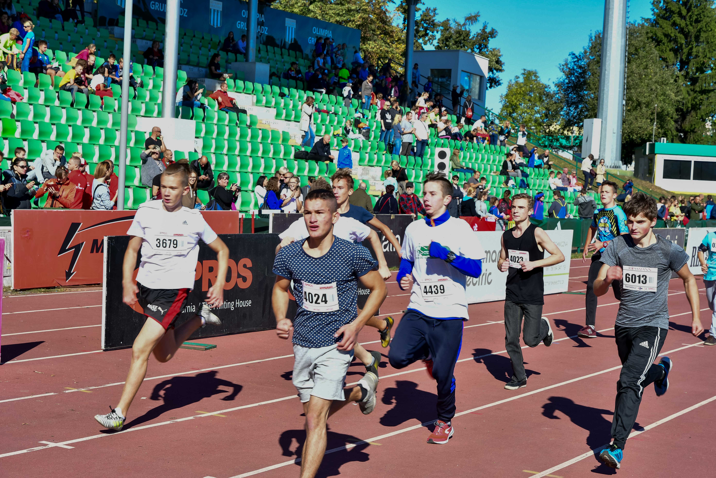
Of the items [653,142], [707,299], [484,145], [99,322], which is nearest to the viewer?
[99,322]

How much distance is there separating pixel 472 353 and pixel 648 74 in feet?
199

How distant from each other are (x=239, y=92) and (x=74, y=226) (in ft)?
42.6

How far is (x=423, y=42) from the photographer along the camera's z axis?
69312 mm

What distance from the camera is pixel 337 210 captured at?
7.36 meters

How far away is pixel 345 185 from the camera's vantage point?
732 centimetres

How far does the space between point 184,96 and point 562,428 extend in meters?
17.1

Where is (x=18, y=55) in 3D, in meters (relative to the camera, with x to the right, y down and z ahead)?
(-8.29, -4.47, 18.12)

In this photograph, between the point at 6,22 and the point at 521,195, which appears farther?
the point at 6,22

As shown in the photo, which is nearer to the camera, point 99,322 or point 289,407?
point 289,407

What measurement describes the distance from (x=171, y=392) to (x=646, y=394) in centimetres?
493

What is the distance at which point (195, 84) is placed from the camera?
21.3 metres

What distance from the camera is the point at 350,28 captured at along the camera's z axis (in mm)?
39625

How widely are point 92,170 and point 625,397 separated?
48.6 ft

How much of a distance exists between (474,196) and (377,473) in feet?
56.1

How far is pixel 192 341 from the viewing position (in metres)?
9.52

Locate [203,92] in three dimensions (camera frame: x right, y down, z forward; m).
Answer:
(-5.20, -4.93, 24.95)

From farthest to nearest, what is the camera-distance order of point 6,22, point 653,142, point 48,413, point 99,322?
point 653,142 → point 6,22 → point 99,322 → point 48,413

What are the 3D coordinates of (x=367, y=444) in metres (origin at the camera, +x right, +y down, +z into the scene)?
(0.08, 1.60, 5.80)

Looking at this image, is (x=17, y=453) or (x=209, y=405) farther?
(x=209, y=405)

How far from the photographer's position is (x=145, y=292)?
6.07 metres

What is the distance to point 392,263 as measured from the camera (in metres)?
18.2

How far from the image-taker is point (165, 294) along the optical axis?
19.8 feet
